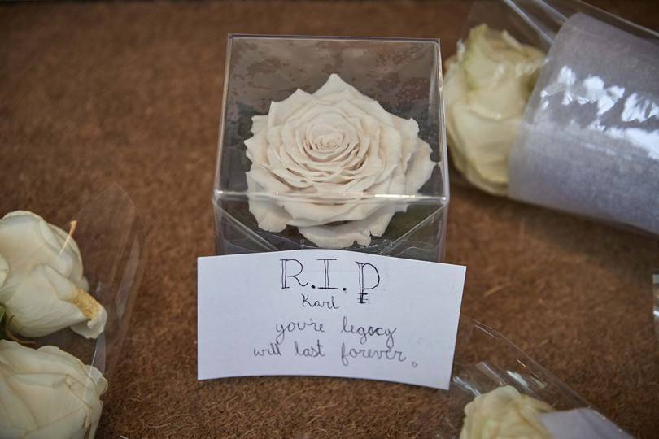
the handwritten note card length: 104 mm.
the clear acrylic box - width: 91 mm.
straight-line distance the handwritten note card at (327, 315) to the clear acrylic box at (308, 72): 102 mm.
